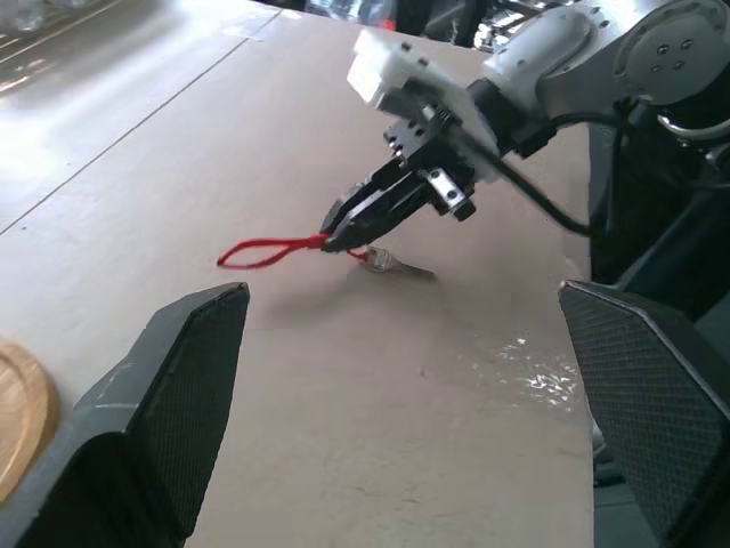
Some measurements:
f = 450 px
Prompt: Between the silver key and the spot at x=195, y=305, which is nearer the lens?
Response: the spot at x=195, y=305

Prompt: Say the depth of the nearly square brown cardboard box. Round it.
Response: I'd need a view that shows the nearly square brown cardboard box, and this one doesn't.

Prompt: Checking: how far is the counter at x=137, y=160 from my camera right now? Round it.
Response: 36 centimetres

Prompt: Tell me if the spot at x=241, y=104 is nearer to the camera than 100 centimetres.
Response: yep

